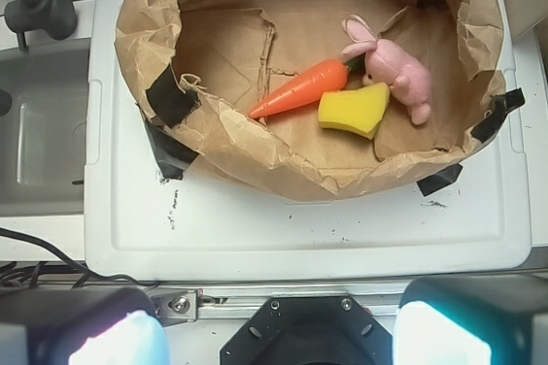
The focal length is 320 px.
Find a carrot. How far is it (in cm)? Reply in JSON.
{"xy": [302, 87], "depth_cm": 27.7}
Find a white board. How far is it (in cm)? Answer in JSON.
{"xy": [312, 228], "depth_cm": 29.1}
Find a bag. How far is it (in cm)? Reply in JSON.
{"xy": [262, 156], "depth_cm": 17.6}
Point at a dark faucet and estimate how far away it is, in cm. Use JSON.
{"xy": [20, 6], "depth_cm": 28.0}
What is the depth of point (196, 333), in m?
0.286
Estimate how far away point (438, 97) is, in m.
0.289
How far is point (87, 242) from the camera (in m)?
0.296
